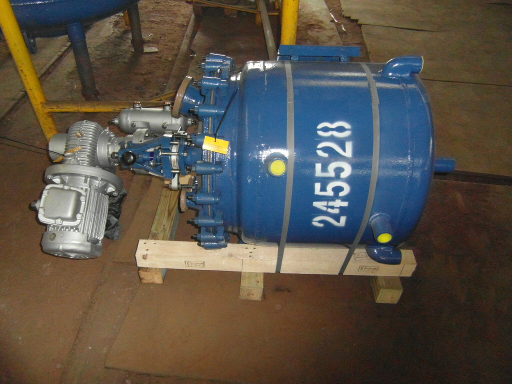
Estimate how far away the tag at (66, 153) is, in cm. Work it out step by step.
Endpoints: (53, 162), (80, 146)
Real size ≈ 11.8 cm
Apparent size = √((80 - 53)² + (162 - 146)²) = 31 px
Focal length ≈ 350 px
Distance from the camera = focal length · real size / apparent size = 350 · 11.8 / 31 = 133.2 cm
